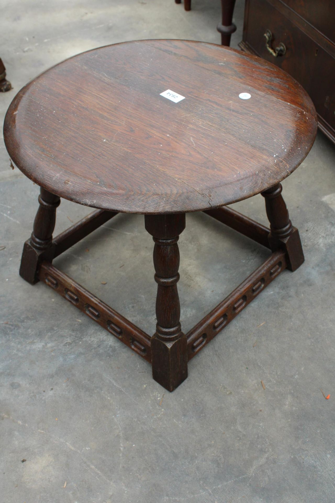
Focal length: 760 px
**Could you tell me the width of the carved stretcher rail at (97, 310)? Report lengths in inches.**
1.6 in

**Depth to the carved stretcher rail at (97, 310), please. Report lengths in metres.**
1.618 m

